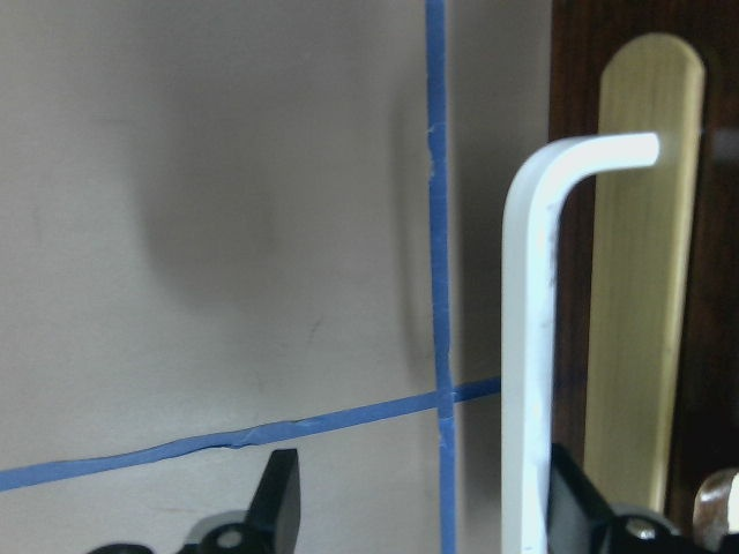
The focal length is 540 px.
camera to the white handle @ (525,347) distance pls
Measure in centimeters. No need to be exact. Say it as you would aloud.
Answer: Twelve centimetres
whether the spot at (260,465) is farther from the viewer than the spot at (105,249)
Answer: Yes
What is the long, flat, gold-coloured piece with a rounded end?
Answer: It looks like a metal backing plate for a handle.
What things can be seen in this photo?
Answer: There is a white handle, a gold-coloured plate on dark wood, blue lines on a pale surface, a shiny rounded metal object and parts of a black gripper.
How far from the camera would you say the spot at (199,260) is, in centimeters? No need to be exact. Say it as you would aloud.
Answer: Twenty-five centimetres
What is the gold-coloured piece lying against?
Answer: It is against a dark brown wooden surface.
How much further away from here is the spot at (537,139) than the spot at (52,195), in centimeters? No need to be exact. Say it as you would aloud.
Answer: Six centimetres
